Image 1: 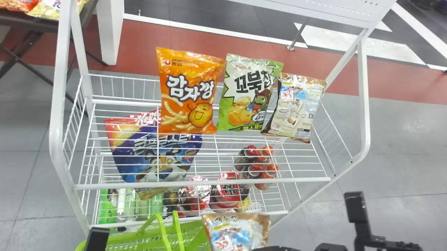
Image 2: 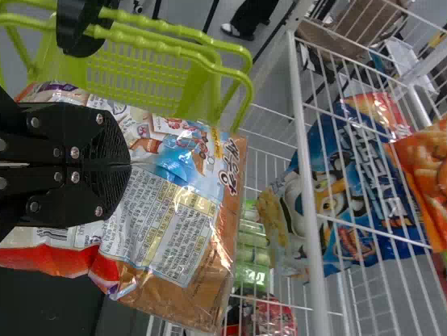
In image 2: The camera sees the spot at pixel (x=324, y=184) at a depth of 511 millimeters.
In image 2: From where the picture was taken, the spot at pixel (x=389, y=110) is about 505 millimeters away.
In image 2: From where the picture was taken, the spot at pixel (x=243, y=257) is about 809 millimeters away.
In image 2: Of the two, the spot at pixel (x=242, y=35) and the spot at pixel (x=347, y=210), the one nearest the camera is the spot at pixel (x=347, y=210).
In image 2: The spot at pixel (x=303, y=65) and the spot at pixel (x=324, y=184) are 2094 millimeters apart.
